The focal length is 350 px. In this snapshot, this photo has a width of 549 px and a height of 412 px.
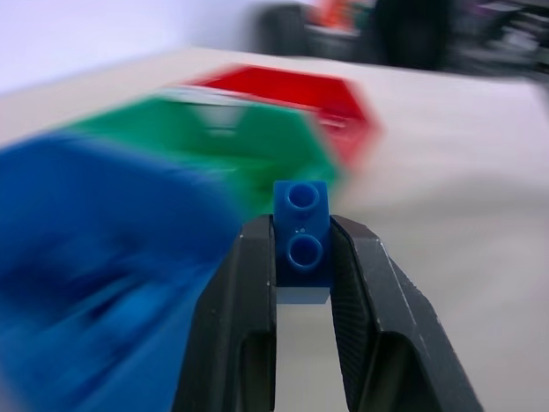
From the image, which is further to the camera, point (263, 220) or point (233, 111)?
point (233, 111)

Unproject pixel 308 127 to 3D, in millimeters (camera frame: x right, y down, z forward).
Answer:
(27, -63, 275)

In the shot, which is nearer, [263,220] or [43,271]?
[263,220]

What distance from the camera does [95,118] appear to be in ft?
0.789

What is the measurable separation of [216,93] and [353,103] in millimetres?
153

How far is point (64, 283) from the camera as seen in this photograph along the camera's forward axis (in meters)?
0.209

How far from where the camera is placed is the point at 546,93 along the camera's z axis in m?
0.630

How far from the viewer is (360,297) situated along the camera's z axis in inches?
2.50

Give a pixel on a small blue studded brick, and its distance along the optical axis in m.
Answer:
[302,231], 0.089 m

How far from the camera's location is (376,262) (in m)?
0.070

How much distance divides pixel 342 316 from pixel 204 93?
0.935ft

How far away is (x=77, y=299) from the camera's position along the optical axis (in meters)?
0.197

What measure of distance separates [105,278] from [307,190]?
169 millimetres

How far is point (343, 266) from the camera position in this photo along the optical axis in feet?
0.249

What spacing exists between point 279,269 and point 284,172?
20.7 cm

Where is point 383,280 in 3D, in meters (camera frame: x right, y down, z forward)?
(0.021, 0.014, 0.066)

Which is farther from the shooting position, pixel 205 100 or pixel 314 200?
pixel 205 100

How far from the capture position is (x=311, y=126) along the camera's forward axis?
274 mm
